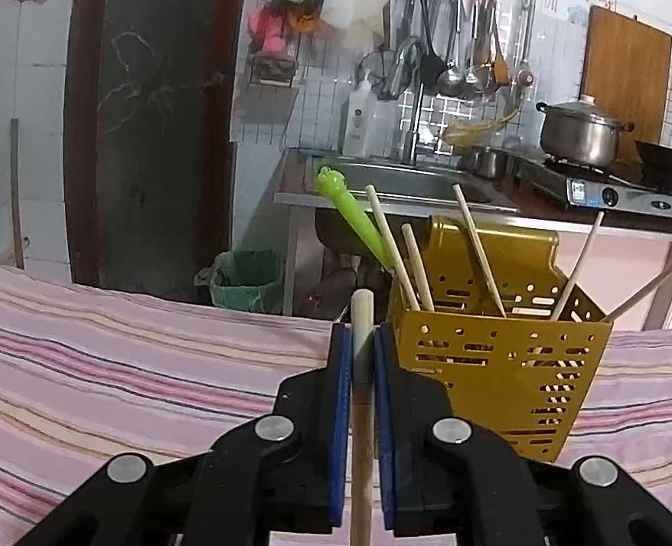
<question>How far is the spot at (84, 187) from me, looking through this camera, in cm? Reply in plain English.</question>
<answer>The spot at (84, 187) sits 154.2cm from the camera.</answer>
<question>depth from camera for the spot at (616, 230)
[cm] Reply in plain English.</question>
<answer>Measured from the camera, the spot at (616, 230) is 105.9cm away.</answer>
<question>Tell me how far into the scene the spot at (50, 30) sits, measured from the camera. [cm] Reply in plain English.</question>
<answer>From the lens, the spot at (50, 30) is about 129.0cm away.</answer>
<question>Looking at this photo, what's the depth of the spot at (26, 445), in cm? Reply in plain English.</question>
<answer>In this image, the depth of the spot at (26, 445) is roughly 27.0cm.</answer>
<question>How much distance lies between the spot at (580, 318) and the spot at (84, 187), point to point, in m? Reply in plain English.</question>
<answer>The spot at (580, 318) and the spot at (84, 187) sit about 1.679m from each other.</answer>
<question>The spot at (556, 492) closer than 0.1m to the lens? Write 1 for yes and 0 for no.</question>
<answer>1</answer>
